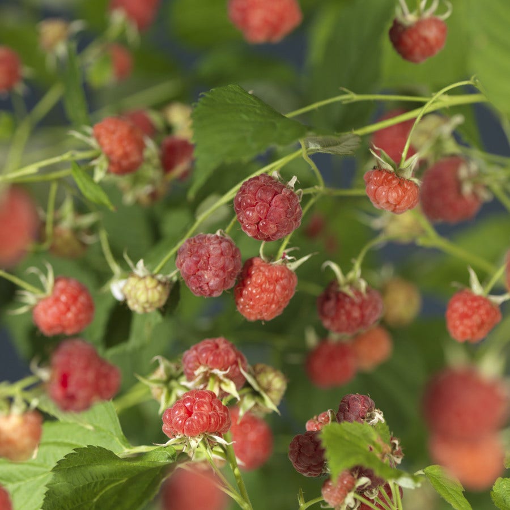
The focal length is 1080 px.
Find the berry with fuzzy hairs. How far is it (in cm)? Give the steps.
Pixel: (464, 403)
Opposite edges: (423, 402), (508, 405)
Apparent span = √((508 − 423)² + (405 − 402)²) = 85 px
True span ≈ 2.0 cm
Depth = focal length × true span ÷ apparent span = 1080 × 2.0 ÷ 85 = 25.4 cm
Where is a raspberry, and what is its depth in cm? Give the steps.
Pixel: (470, 459)
Opposite edges: (428, 446), (504, 469)
Apparent span = √((504 − 428)² + (469 − 446)²) = 79 px
True span ≈ 1.7 cm
Depth = focal length × true span ÷ apparent span = 1080 × 1.7 ÷ 79 = 23.2 cm
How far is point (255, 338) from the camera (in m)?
0.215
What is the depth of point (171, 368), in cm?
16.3
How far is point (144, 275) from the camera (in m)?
0.165
